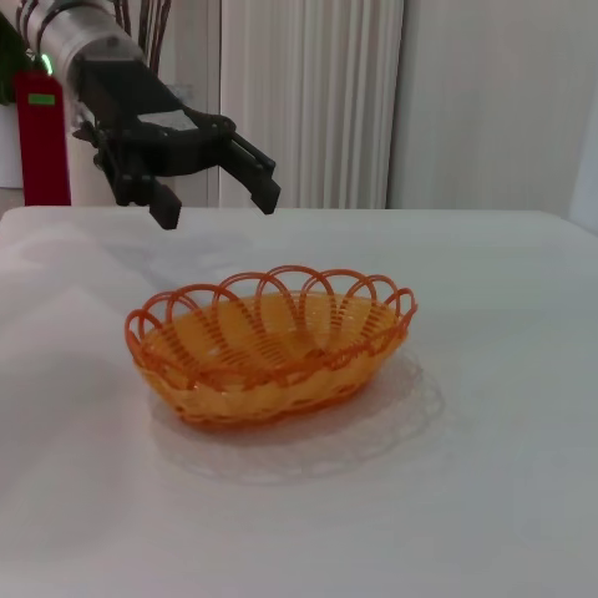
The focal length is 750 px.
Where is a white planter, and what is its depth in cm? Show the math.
Pixel: (0, 118)
Opposite edges: (2, 106), (2, 187)
Span in pixels = 187 - 106 = 81 px
True span ≈ 30.8 cm
Depth = focal length · true span / span in pixels = 750 · 30.8 / 81 = 285.2 cm
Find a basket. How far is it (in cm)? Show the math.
Pixel: (258, 358)
Opposite edges: (142, 375), (413, 311)
Span in pixels = √((413 - 142)² + (375 - 311)²) = 278 px
True span ≈ 15.1 cm
Depth = focal length · true span / span in pixels = 750 · 15.1 / 278 = 40.7 cm
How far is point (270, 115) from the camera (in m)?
1.65
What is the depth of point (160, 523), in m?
0.31
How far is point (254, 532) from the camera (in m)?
0.31
